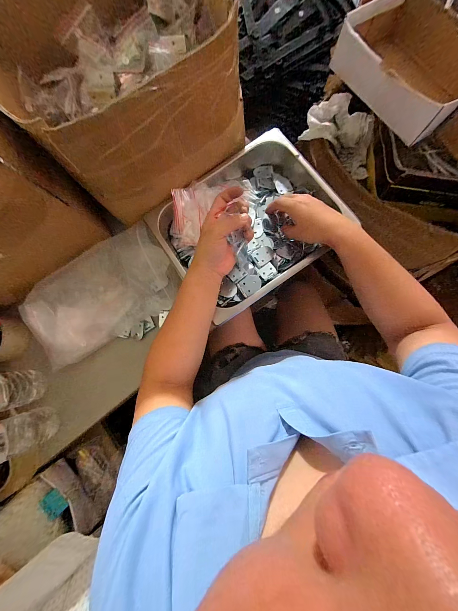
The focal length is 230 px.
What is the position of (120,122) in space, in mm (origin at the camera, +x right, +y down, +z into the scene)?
(-136, -229, 282)

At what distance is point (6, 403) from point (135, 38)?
63.7 centimetres

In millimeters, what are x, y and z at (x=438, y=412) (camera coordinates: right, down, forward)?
(189, 96, 203)

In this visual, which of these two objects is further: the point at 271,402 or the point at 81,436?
the point at 81,436

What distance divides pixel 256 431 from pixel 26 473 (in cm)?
49.3

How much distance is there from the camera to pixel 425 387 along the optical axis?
235 millimetres

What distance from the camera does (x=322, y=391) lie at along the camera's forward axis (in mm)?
282

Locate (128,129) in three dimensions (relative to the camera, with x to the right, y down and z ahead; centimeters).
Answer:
(-13.2, -23.0, 29.5)

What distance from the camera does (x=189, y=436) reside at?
0.271 m

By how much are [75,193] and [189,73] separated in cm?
26.8

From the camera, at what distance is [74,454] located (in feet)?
1.582

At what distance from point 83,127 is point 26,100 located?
19.9 centimetres

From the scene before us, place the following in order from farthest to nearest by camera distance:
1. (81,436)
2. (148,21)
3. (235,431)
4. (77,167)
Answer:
(81,436) → (148,21) → (77,167) → (235,431)

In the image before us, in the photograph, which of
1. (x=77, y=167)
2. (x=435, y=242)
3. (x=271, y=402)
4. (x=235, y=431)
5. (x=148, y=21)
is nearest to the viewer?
(x=235, y=431)

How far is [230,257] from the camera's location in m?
0.368

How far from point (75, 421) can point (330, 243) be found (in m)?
0.607

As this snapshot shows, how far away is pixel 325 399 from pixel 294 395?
3.7cm

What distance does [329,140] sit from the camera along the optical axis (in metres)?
0.468

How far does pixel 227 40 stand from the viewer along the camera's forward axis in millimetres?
282

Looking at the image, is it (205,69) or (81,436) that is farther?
(81,436)

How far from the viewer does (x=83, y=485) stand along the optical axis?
47.3cm

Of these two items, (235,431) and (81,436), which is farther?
(81,436)

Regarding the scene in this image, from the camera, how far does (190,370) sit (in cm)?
36.9
